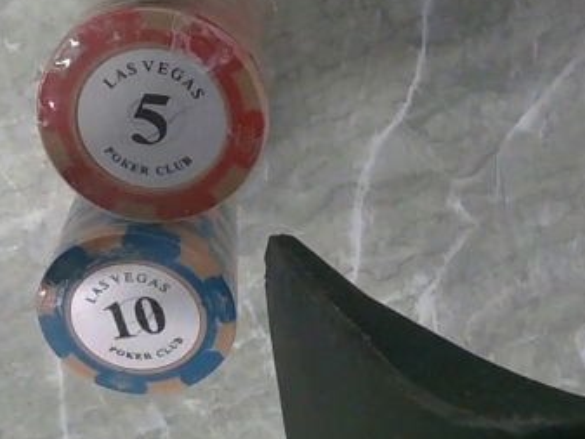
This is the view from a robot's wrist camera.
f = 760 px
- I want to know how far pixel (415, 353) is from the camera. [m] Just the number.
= 0.090
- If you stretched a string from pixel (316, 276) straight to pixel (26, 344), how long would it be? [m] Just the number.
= 0.150
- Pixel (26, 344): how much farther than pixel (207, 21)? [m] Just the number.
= 0.113
